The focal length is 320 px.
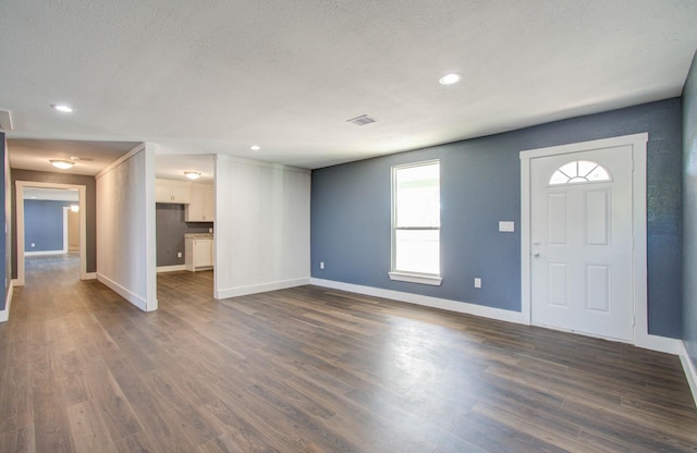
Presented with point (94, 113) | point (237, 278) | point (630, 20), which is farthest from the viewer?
point (237, 278)

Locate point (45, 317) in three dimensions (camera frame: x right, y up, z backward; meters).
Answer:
(-4.00, -1.20, -4.18)

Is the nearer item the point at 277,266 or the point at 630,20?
the point at 630,20

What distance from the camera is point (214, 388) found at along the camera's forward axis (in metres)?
2.36

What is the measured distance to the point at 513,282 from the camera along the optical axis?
3.89 m

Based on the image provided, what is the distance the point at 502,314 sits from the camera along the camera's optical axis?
3.97 metres

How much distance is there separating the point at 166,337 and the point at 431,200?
3.87 m

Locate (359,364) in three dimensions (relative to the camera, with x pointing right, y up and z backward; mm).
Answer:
(99, -1194, -2750)

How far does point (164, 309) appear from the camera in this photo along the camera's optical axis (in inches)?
179

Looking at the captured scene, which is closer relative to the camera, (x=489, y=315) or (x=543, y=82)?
(x=543, y=82)

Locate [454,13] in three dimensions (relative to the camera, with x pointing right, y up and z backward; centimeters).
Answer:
(58, 116, -173)

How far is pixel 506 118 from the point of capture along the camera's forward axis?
11.3 feet

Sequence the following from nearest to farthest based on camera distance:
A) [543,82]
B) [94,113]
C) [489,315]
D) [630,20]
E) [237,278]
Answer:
[630,20] → [543,82] → [94,113] → [489,315] → [237,278]

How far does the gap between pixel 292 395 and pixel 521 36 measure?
110 inches

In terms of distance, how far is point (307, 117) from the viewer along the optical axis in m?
3.39

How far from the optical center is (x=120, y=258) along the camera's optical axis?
5570 mm

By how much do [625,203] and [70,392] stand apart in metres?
5.08

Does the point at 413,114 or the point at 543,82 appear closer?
the point at 543,82

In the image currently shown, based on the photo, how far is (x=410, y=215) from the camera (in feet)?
16.7

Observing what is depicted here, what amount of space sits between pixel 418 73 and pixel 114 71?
227cm

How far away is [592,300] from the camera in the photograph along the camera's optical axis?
337 centimetres

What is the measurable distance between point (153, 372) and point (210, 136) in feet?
9.28

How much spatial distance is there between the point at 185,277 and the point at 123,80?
5.85 m
